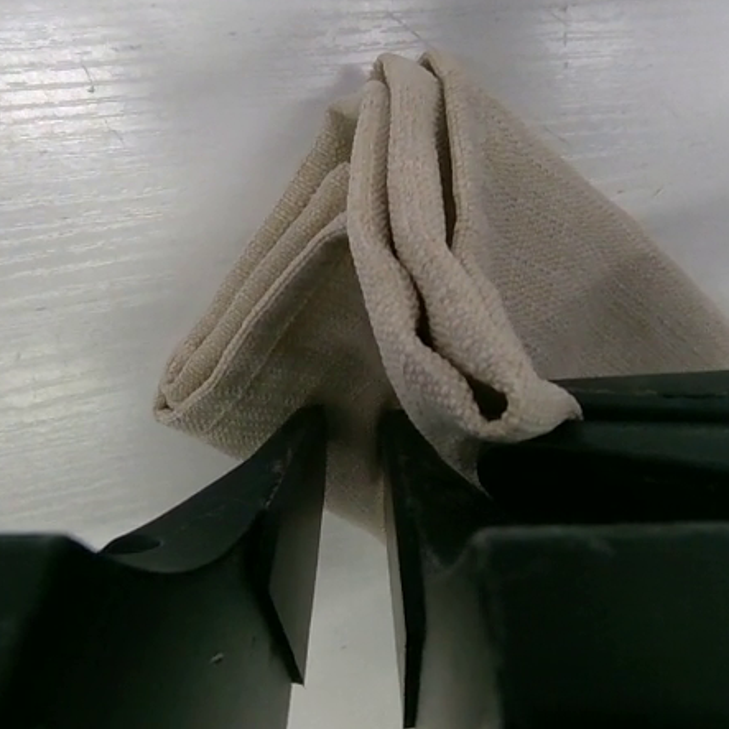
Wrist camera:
To bring the tool in line with the soft beige woven napkin seen at (436,270), nudge it right.
